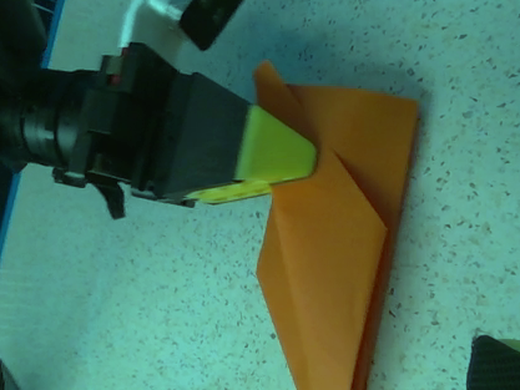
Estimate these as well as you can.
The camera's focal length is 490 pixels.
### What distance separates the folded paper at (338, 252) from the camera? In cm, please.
22.8

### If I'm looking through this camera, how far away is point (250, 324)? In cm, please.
29.9

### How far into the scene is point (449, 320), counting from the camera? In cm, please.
21.3

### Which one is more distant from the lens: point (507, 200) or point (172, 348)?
point (172, 348)

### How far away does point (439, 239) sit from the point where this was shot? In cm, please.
22.3

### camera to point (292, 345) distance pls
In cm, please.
26.3

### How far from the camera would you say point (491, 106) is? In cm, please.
21.7

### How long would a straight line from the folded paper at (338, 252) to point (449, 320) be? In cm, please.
5.4

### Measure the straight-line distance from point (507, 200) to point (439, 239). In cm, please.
3.2

